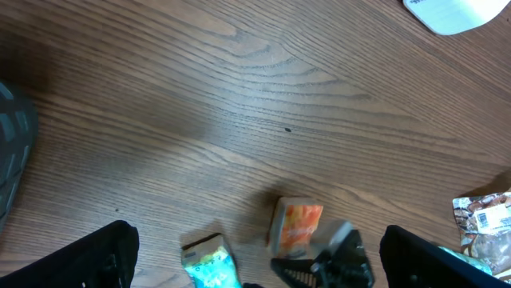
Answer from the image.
Along the line the hand is pointing, how far ahead of the fingertips does the teal packet located at <206, 258> lie?
[A] 27 centimeters
[B] 59 centimeters
[C] 6 centimeters
[D] 13 centimeters
D
How far apart sideways are the gripper tips and the teal packet located at <206, 258>, and in what direction?
[A] right by 5 centimeters
[B] left by 5 centimeters
B
Teleop question: on the wrist feed, do I drive up or down to aim at the teal packet located at <206, 258>?
[A] down
[B] up
A
